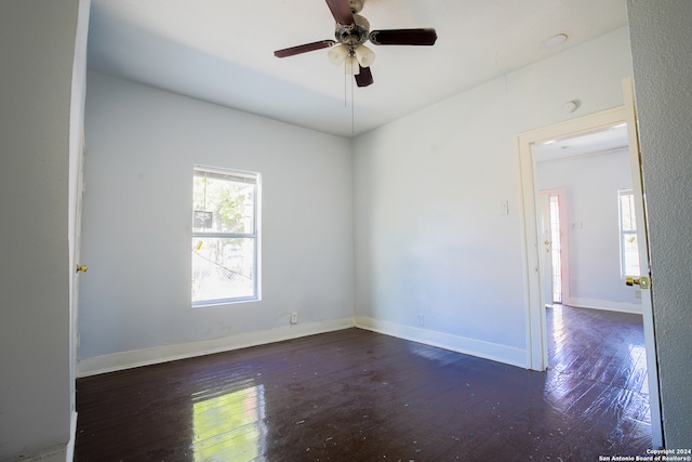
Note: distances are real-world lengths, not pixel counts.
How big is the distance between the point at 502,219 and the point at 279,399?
98.6 inches

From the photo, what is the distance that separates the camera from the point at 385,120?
13.9ft

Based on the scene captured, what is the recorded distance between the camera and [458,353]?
11.1 ft

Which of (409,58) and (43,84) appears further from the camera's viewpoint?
(409,58)

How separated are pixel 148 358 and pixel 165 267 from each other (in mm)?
867

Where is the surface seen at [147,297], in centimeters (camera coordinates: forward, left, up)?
(317, 192, -64)

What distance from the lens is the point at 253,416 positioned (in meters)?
2.13

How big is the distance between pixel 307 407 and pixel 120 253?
2.25 metres

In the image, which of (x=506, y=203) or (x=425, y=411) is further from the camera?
(x=506, y=203)

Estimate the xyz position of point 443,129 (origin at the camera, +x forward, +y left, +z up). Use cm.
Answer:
(365, -109, 113)

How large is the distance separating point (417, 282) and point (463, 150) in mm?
1574

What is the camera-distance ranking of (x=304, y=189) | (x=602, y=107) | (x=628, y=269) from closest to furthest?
(x=602, y=107)
(x=304, y=189)
(x=628, y=269)

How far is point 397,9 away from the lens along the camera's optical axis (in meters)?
2.25

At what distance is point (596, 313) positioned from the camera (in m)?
5.23

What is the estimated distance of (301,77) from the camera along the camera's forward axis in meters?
3.14

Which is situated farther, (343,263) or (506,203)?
(343,263)

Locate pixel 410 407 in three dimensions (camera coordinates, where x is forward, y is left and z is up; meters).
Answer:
(2.22, -0.43, -1.19)

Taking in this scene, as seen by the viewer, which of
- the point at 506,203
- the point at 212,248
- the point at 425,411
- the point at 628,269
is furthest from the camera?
the point at 628,269

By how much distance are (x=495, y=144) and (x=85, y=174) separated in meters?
3.80

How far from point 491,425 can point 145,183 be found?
3.51 m

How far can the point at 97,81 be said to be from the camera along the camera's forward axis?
301cm

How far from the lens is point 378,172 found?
446 cm

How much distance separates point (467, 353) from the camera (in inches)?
132
